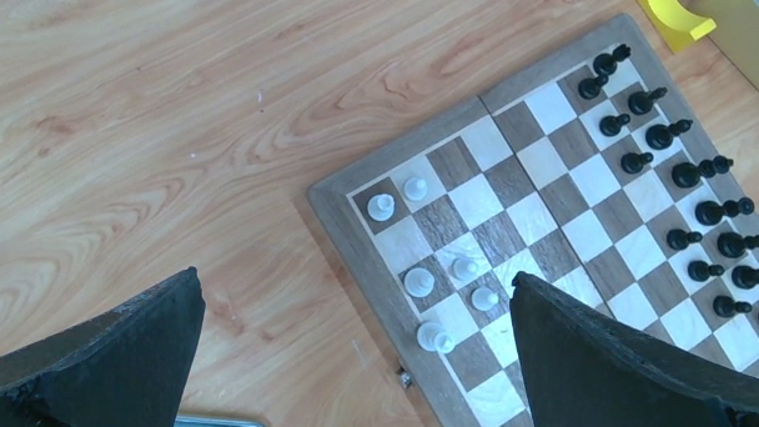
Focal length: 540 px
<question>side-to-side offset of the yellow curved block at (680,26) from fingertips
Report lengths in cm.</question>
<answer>Right: 25.6 cm</answer>
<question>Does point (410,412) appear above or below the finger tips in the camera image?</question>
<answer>Below</answer>
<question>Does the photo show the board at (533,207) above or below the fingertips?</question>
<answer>Above</answer>
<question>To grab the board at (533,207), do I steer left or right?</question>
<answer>Right</answer>
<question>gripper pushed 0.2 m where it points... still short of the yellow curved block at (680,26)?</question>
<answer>Yes</answer>
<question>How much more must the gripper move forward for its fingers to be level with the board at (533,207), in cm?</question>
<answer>16.8 cm</answer>
